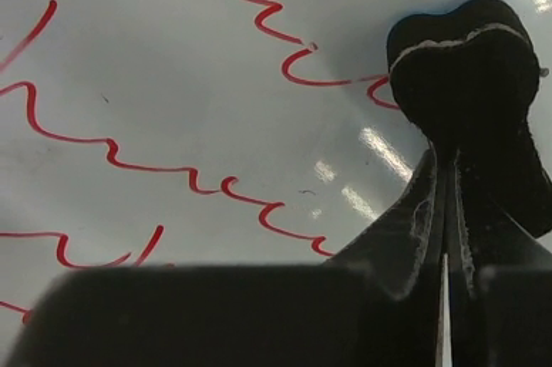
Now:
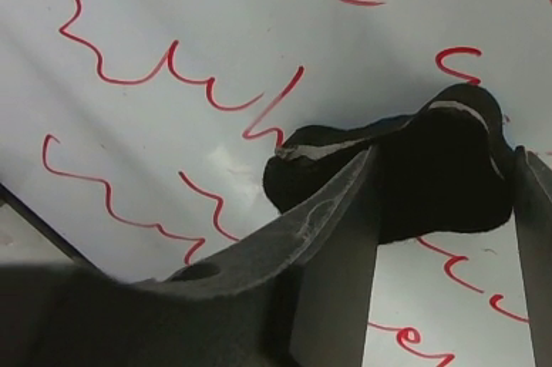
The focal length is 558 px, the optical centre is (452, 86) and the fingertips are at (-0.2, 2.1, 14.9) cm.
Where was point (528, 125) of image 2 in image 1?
[339, 52]
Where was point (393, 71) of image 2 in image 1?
out of view
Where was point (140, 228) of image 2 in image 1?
out of view
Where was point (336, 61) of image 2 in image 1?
out of view
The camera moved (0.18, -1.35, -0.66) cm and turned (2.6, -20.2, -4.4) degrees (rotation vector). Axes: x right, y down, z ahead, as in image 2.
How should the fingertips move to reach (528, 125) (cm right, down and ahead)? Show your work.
Match in image 1: (339, 52)
Lens distortion: small
Without the rotation = (339, 52) rotated by (-2.6, 20.2, 4.4) degrees = (540, 77)
Shift in y = 77 - 125 = -48 px
Pixels from centre = 77 - 86 = -9 px
Depth = (focal length · move down - pixels from centre · move ahead) / shift = (558 · (-1.35) - (-9) · (-0.66)) / (-48) = (-753.3 - 5.94) / (-48) = -759.24 / (-48) = 15.8 cm
Right of the camera = (x - centre x) · depth / focal length = (528 - 452) · 15.8 / 558 = 2.2 cm
Down from the camera = (y - centre y) · depth / focal length = (125 - 86) · 15.8 / 558 = 1.1 cm
Offset = (right, down, depth) - fingertips = (2.2, 1.1, 15.8) - (-0.2, 2.1, 14.9) = (2.4, -1.0, 0.9) cm
Would closing now pinch that exact spot? maybe
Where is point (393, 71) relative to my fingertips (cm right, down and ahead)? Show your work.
Match in image 1: out of view, so can't triangulate
Depth by eye ≈ 16.2 cm
Right of the camera = (x - centre x) · depth / focal length = (393 - 452) · 16.2 / 558 = -1.7 cm
Down from the camera = (y - centre y) · depth / focal length = (71 - 86) · 16.2 / 558 = -0.4 cm
Offset = (right, down, depth) - fingertips = (-1.7, -0.4, 16.2) - (-0.2, 2.1, 14.9) = (-1.5, -2.5, 1.3) cm
Would closing now pinch that exact spot? no
